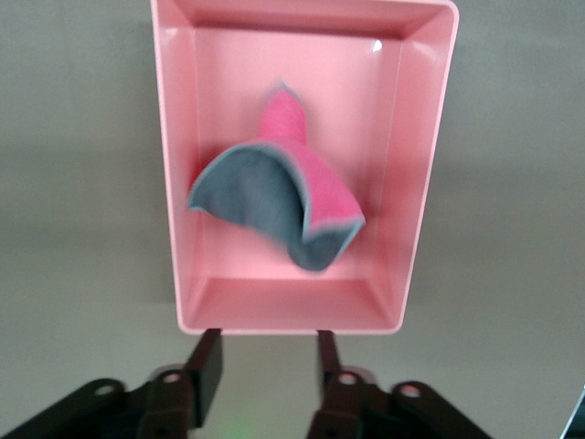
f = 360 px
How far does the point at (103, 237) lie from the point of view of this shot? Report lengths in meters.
~0.437 meters
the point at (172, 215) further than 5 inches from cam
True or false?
True
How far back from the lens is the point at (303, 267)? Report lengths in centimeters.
~36.4 centimeters
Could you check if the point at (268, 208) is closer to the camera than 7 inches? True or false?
False
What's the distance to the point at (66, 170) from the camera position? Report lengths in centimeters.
~40.5 centimeters
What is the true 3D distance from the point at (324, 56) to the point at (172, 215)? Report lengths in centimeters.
~23.0 centimeters
